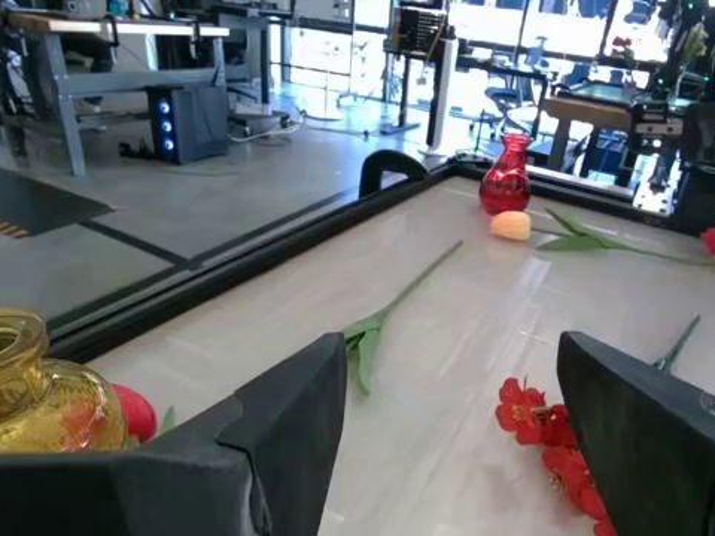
[request] What's the spatial distance between point (608, 267) and point (477, 502), in cm?
[reply] ~36.5cm.
[request] What's the camera's distance to point (477, 502), in cm?
[reply] ~25.6cm.
[request] Depth to point (492, 29), please. In cm, please.
[reply] ~391.8cm.
[request] How much is the distance from point (519, 405) to point (194, 329), in cm?
[reply] ~24.7cm.
